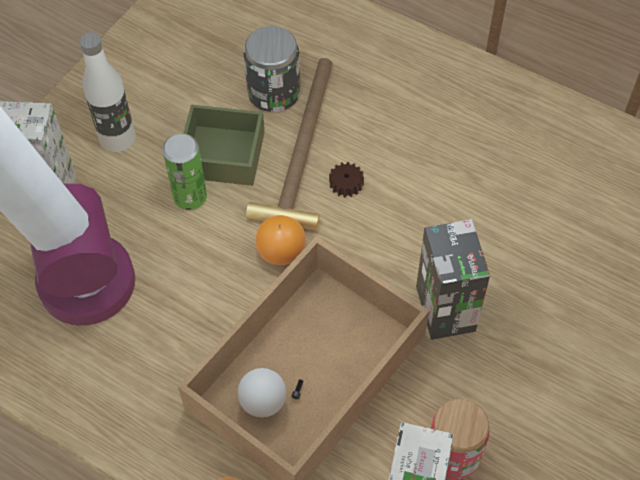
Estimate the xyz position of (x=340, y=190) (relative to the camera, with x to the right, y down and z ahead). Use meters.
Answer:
(0.032, -0.077, 1.652)

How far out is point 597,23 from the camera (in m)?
2.702

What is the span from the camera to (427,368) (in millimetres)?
1507

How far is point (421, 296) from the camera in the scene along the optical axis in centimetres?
154.6

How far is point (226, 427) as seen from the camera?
55.11 inches

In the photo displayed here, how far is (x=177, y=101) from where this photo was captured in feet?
5.795

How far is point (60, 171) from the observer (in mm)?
1595

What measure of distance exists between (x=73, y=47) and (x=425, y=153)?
129.9 cm

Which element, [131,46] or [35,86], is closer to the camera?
[131,46]

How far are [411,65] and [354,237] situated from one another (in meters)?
0.359

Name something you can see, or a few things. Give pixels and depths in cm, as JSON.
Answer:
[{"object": "bin", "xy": [227, 142], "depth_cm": 171.7}, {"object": "gear", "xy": [346, 179], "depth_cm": 165.5}]

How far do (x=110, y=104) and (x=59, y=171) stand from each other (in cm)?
12.8

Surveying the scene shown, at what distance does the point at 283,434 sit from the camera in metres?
1.454

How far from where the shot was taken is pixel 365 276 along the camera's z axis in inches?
59.32

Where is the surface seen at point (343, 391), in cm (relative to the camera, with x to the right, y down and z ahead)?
(3.3, 21.3, 148.7)

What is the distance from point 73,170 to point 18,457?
0.731 m

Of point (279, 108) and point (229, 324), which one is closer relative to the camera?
point (229, 324)

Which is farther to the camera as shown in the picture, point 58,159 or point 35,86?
point 35,86
